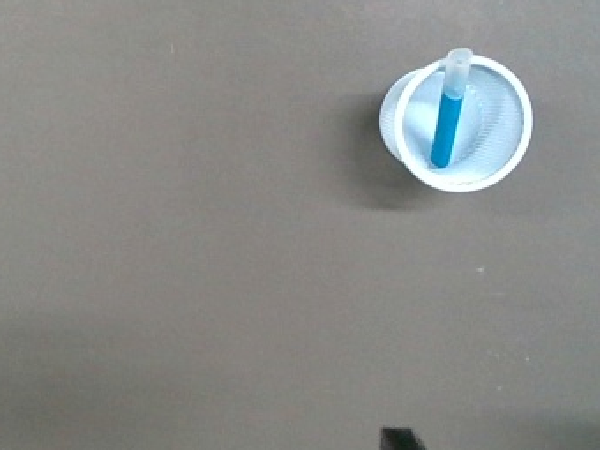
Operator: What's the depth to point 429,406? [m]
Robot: 0.595 m
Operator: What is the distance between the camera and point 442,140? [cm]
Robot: 51.6 cm
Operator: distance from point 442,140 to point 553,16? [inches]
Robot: 5.6 in
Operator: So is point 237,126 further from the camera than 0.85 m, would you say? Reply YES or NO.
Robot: NO
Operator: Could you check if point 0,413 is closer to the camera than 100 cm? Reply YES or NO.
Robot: YES
